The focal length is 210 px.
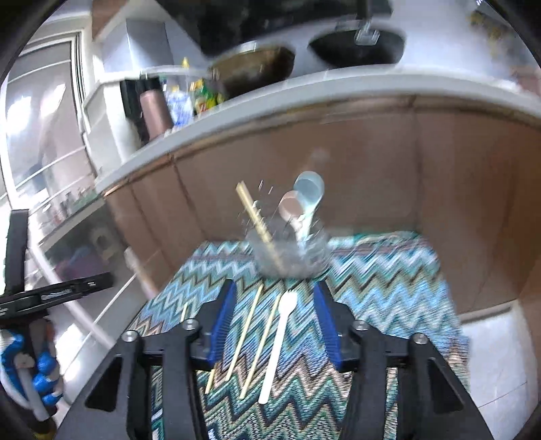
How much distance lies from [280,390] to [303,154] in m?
0.399

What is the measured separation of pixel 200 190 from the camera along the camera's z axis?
509 millimetres

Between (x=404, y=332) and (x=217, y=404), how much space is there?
0.911ft

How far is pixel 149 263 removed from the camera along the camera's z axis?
83.0cm

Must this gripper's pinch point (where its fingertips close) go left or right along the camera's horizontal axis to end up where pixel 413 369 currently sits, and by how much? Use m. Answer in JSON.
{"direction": "right", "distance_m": 0.048}

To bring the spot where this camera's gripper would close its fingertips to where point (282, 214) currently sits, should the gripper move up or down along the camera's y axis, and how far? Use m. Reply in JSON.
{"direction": "up", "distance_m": 0.067}

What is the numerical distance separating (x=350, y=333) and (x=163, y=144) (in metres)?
0.562

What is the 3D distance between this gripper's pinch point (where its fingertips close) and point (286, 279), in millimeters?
273

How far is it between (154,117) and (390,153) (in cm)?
65.6

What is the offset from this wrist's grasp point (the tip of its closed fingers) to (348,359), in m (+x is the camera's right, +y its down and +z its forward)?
(0.025, 0.010, -0.068)

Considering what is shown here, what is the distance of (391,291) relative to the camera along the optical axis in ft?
0.962

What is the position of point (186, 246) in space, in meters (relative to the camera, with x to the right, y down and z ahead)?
(-0.300, 0.052, 0.659)

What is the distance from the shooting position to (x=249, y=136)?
392 millimetres

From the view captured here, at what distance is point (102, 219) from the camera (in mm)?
864

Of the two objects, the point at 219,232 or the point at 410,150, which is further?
the point at 219,232

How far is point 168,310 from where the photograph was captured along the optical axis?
391mm

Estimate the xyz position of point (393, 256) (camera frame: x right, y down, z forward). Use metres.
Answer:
(0.230, 0.049, 0.356)

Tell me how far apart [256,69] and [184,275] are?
61.6 centimetres

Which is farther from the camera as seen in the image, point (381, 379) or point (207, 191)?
point (207, 191)

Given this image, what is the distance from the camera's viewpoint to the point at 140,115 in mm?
467

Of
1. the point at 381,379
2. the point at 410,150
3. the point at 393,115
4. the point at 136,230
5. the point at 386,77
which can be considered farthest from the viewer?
the point at 136,230

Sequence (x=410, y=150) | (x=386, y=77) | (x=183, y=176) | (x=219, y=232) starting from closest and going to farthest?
1. (x=386, y=77)
2. (x=410, y=150)
3. (x=183, y=176)
4. (x=219, y=232)

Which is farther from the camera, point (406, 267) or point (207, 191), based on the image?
point (207, 191)

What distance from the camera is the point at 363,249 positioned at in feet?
1.318

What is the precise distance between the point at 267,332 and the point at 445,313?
0.284 meters

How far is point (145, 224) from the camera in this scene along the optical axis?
2.210 ft

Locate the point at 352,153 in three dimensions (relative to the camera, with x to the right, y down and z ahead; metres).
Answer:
(0.146, -0.146, 0.355)
